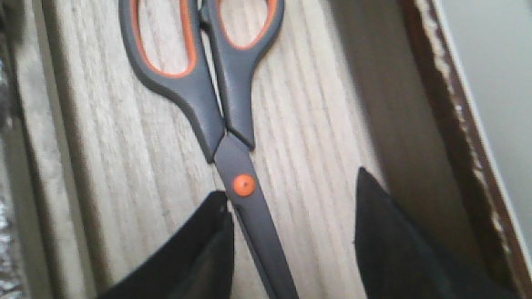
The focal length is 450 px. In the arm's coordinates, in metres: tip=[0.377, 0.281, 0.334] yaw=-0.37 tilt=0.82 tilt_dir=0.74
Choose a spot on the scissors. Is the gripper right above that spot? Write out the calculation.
Scissors: pixel (225, 136)
Going straight down, the gripper lands at: (210, 241)
Offset right in the picture ≈ 0.002 m
Offset up in the picture ≈ 0.044 m
Picture right, in the arm's axes = (cos(yaw), sin(yaw)) = (cos(-0.37), sin(-0.37)) = (0.932, -0.362)
Picture up, in the arm's axes = (-sin(yaw), cos(yaw)) = (0.362, 0.932)
Move = offset right × picture right + offset up × picture up = 0.002 × (0.932, -0.362) + 0.044 × (0.362, 0.932) = (0.018, 0.040) m
Target = tip + move = (0.377, 0.281) + (0.018, 0.040) = (0.395, 0.321) m
Length of the move = √(0.018² + 0.040²) = 0.044 m
Lined up (within 0.02 m)? 0.044 ≥ 0.02, so no
